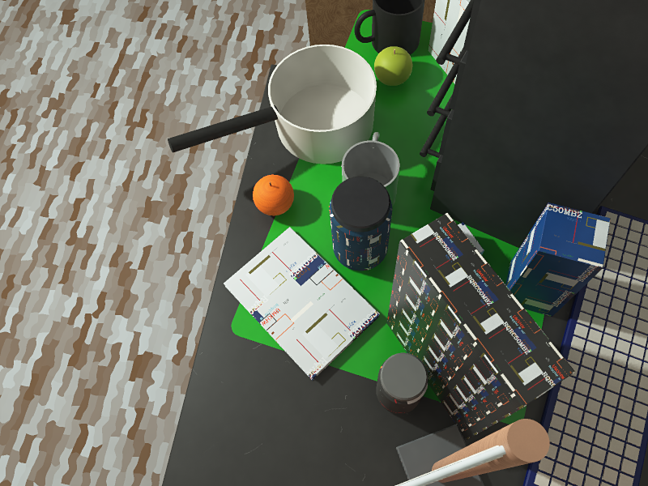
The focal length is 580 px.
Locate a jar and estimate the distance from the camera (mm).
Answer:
(360, 223), 746 mm

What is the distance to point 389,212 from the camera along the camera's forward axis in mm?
768

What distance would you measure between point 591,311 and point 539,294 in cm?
10.0

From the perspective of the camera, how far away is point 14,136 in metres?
1.963

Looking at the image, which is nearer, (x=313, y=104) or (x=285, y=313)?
(x=285, y=313)

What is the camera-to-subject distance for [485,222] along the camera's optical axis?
865 millimetres

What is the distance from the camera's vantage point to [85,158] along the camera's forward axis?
6.269 ft

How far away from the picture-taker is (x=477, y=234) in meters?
0.893

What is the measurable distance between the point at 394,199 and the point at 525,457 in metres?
0.577

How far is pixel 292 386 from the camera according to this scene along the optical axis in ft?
2.671

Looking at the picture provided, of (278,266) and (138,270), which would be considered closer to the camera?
(278,266)

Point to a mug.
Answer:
(393,24)

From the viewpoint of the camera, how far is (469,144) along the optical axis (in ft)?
2.379

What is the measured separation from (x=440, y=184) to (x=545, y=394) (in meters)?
0.325

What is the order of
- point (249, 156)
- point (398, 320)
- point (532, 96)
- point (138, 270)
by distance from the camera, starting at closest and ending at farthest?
point (532, 96)
point (398, 320)
point (249, 156)
point (138, 270)

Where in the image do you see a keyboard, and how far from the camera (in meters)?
[607,373], 0.782 meters

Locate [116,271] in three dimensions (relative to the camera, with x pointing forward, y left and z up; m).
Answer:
(1.738, 0.623, -0.086)

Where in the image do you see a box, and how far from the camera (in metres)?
(557, 257), 0.673 metres

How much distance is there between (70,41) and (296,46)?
0.835 meters

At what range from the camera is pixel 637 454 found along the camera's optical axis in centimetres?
73.9

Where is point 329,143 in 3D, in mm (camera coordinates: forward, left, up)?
(903, -8, 155)
